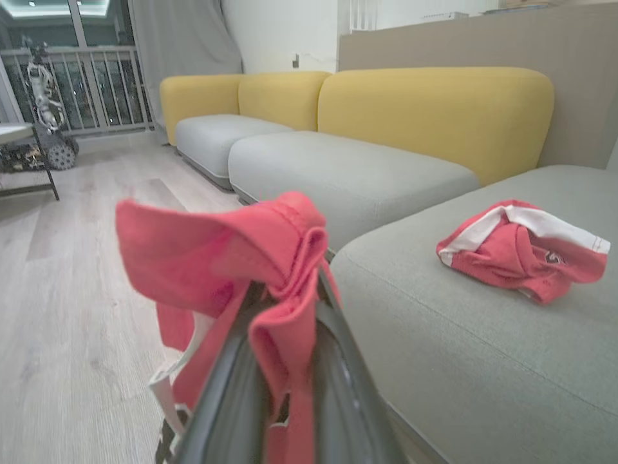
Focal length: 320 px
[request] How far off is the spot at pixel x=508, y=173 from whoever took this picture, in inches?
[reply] 46.6 inches.
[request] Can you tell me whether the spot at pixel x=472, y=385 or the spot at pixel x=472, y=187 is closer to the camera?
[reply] The spot at pixel x=472, y=385.
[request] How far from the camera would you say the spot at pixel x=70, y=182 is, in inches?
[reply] 86.1 inches.
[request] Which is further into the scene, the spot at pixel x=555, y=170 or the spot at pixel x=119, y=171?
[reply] The spot at pixel x=119, y=171.
